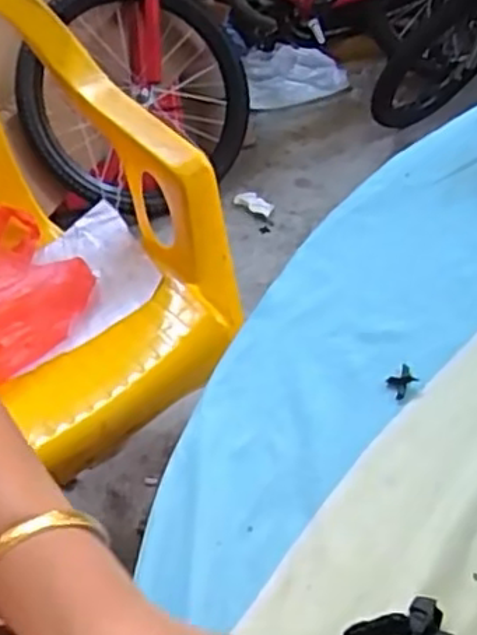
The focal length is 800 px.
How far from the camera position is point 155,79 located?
73.08 inches

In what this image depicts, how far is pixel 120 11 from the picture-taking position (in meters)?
1.807

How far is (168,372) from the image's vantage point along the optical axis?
112.5 centimetres

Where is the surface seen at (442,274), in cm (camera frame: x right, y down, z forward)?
(15.5, -3.2, 59.5)

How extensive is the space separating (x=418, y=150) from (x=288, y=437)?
0.303m

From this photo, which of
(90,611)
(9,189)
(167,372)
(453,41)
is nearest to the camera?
(90,611)

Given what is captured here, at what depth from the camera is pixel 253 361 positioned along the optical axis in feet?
1.869

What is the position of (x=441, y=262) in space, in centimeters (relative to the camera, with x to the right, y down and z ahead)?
(15.6, -4.2, 60.3)

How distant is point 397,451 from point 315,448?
0.178 feet

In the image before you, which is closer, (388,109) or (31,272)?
(31,272)

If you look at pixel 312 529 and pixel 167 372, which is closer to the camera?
pixel 312 529

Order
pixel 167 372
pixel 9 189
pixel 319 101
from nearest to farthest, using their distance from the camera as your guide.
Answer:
pixel 167 372, pixel 9 189, pixel 319 101

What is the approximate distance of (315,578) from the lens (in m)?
0.464

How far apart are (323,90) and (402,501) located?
5.970ft

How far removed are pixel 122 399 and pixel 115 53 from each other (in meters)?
1.026

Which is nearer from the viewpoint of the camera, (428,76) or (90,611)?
(90,611)

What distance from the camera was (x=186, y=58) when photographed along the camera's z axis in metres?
1.921

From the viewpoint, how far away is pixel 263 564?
1.569 ft

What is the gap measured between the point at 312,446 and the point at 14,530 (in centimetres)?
25.6

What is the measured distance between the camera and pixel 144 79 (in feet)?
6.129

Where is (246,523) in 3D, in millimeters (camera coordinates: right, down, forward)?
(6, 128, 498)

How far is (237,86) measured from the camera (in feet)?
6.536

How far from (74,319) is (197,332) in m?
0.184
